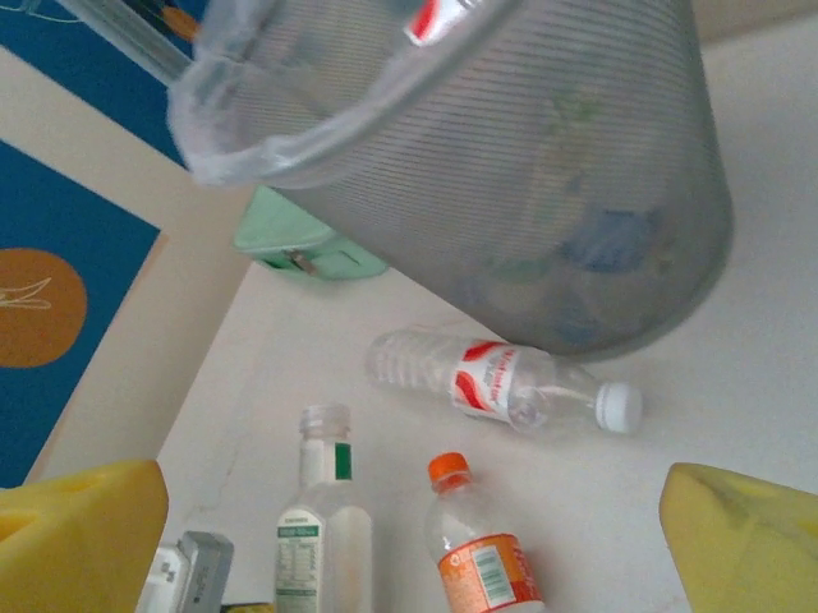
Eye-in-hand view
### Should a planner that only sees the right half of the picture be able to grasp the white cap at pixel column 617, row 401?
Yes.

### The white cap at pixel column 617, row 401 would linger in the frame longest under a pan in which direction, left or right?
Right.

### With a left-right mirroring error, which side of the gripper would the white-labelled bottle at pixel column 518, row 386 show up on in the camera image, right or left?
Left.

